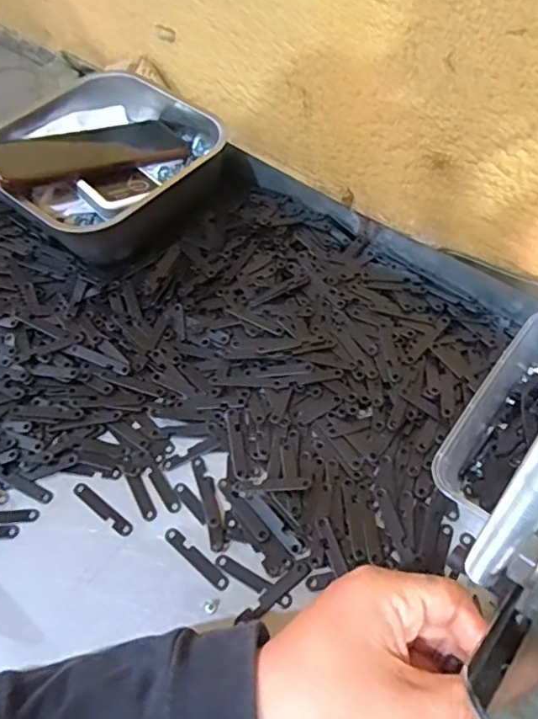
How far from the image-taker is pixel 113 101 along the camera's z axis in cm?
58.9

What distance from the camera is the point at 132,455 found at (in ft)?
1.371

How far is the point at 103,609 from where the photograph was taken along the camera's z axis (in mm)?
366

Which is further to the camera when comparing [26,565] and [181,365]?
[181,365]

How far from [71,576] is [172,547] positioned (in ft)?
0.203

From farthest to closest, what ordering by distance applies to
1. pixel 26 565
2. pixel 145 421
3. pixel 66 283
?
pixel 66 283 → pixel 145 421 → pixel 26 565

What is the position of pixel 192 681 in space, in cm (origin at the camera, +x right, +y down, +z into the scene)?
(-3.1, 13.4, 25.7)

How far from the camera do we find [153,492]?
401 mm

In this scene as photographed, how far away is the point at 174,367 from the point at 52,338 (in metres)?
0.100

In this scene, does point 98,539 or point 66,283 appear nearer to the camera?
point 98,539

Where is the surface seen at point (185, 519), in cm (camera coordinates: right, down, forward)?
(-5.2, 10.1, 38.8)

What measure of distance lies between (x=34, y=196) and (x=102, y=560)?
304 mm

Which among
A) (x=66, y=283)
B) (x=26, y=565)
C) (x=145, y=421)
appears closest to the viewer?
(x=26, y=565)

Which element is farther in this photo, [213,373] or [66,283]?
[66,283]

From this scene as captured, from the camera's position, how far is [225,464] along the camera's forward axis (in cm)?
40.5

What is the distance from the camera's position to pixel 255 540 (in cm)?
37.1

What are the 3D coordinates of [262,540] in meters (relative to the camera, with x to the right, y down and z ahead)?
(-0.003, 0.111, 0.370)

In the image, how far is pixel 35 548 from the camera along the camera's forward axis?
39.3cm

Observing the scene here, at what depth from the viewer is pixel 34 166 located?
0.535 m

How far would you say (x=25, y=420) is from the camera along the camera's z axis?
439 mm

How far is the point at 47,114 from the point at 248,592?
46.0 centimetres

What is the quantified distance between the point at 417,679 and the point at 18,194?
1.450ft
